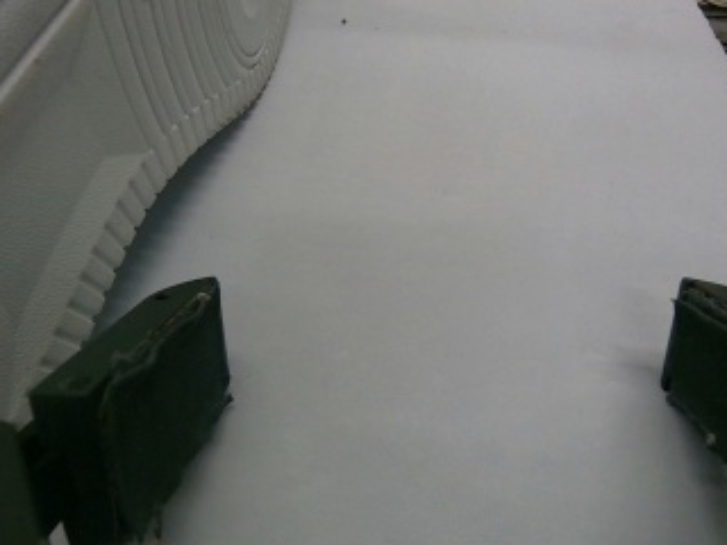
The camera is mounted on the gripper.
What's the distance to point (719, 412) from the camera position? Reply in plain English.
It's roughly 7.1 centimetres from the lens.
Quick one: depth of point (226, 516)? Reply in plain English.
I'd estimate 8.8 centimetres.
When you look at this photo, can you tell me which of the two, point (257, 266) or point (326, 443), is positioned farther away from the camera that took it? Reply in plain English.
Point (257, 266) is the more distant one.
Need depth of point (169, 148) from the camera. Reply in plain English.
Depth: 11.6 centimetres.
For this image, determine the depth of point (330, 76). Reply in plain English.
The camera is 16.8 centimetres from point (330, 76).
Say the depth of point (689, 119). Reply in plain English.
I'd say 14.4 centimetres.
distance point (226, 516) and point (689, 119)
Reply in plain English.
That's roughly 16.4 centimetres.
